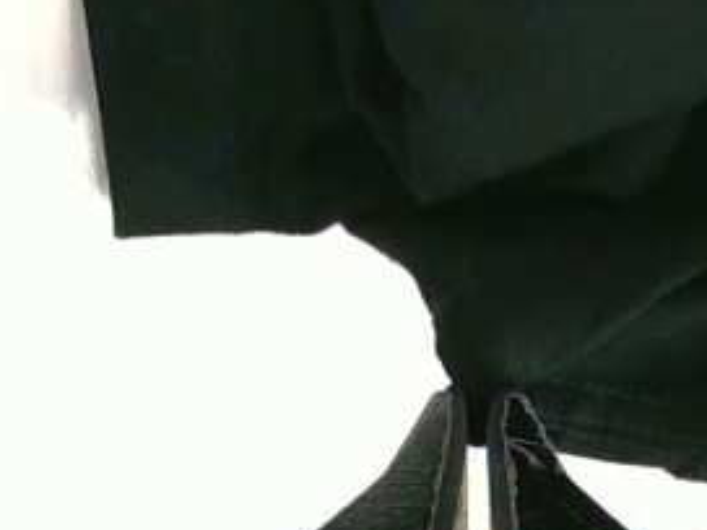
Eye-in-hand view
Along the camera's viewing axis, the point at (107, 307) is 7.6 in out.
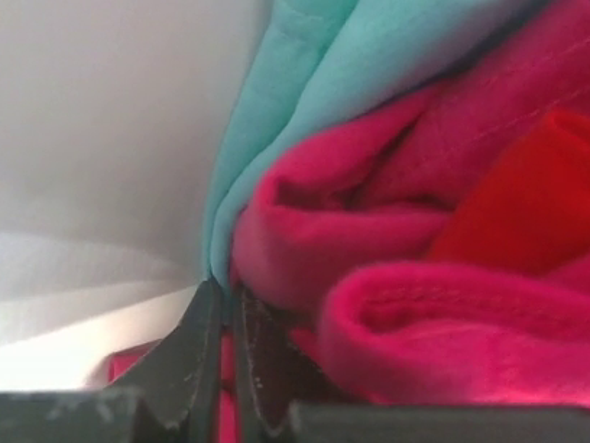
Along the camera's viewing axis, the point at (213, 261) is 5.3 in out.
